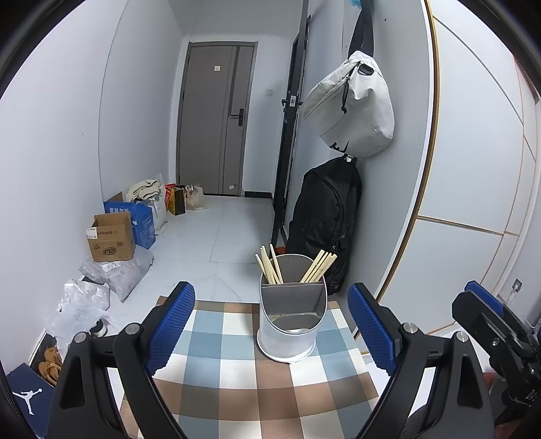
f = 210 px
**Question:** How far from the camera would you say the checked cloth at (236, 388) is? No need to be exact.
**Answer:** 28 cm.

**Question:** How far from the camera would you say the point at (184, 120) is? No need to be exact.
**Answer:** 210 cm.

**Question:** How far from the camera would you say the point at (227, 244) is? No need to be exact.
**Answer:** 152 cm.

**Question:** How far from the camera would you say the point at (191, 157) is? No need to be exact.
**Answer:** 233 cm.

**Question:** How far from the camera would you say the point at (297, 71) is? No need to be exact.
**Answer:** 87 cm.

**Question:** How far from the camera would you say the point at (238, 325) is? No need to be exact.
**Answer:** 41 cm.

